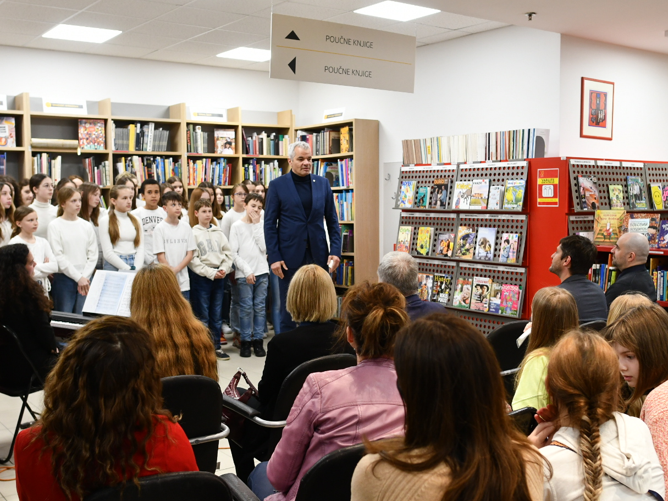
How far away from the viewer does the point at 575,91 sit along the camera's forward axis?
619cm

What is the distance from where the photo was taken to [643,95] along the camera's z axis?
6.70 m

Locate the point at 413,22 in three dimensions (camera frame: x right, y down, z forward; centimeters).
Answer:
(77, -220, 665)

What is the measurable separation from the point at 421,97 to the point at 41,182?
13.4 feet

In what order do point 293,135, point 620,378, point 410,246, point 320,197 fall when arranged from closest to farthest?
point 620,378 → point 320,197 → point 410,246 → point 293,135

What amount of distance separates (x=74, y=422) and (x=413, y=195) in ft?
17.5

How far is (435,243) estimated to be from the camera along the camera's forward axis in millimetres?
6458

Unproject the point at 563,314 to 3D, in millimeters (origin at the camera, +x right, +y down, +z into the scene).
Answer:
(858, 240, 2537)

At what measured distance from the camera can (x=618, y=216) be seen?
5.43 meters

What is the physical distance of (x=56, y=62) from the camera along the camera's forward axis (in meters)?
8.17

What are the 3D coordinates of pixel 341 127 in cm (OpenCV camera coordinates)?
(9, -152, 858)

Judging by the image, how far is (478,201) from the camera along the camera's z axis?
19.8ft

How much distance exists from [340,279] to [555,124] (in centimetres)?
341

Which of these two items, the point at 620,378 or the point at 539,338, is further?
the point at 539,338

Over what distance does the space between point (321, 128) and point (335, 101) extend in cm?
41

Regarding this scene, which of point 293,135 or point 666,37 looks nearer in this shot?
point 666,37

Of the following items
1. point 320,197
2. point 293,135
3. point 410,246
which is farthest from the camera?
point 293,135

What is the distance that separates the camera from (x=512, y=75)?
6.64 m

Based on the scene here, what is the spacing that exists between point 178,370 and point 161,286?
346 mm

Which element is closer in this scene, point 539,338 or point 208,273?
point 539,338

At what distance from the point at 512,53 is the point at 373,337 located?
5.38 metres

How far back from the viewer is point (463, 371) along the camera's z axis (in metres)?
1.21

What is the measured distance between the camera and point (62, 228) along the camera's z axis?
18.0 feet
